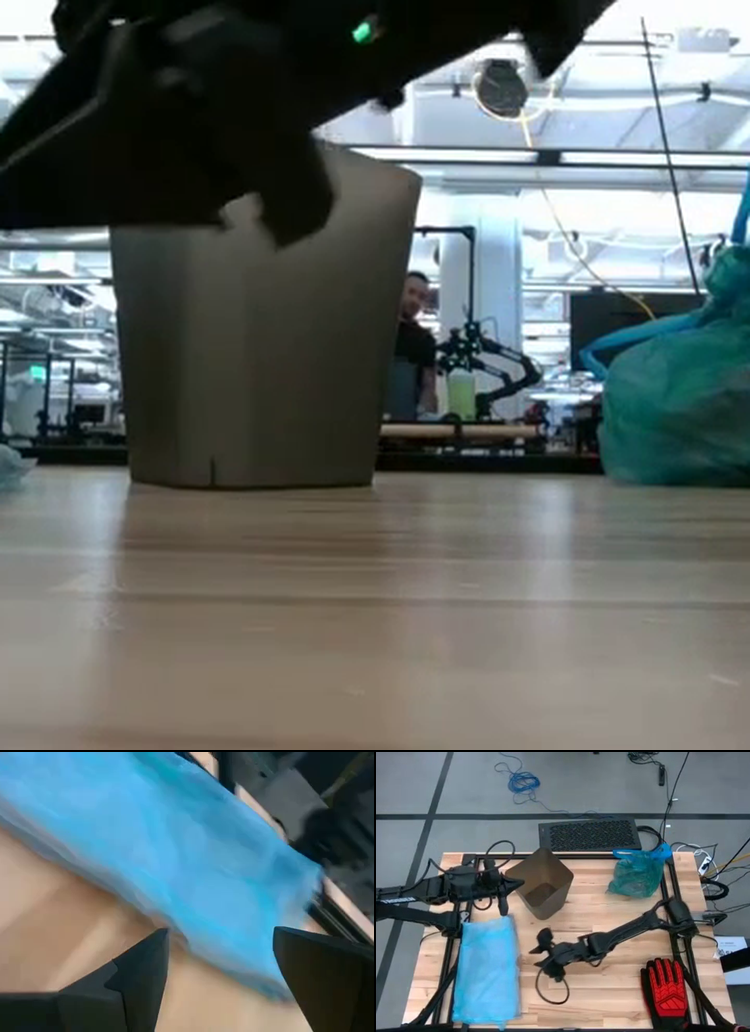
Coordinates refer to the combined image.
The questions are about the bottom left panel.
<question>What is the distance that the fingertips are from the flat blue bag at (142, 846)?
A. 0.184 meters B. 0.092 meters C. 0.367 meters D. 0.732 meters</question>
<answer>A</answer>
